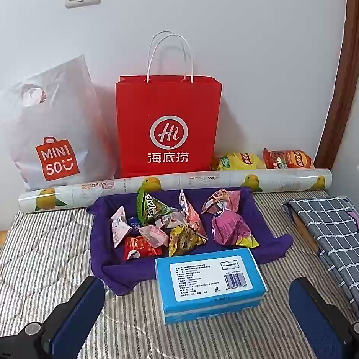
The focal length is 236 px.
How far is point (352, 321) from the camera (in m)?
0.334
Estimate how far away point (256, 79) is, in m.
0.572
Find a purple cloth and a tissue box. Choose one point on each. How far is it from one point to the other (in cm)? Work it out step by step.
Purple cloth: pixel (108, 262), depth: about 36.4 cm
Tissue box: pixel (210, 285), depth: about 32.5 cm
Offset across the image: about 16.6 cm
Depth offset = 36.4 - 32.5 = 3.9 cm
Total distance = sqrt(offset across the image^2 + depth offset^2) = sqrt(16.6^2 + 3.9^2) = 17.1 cm
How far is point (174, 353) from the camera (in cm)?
29.3
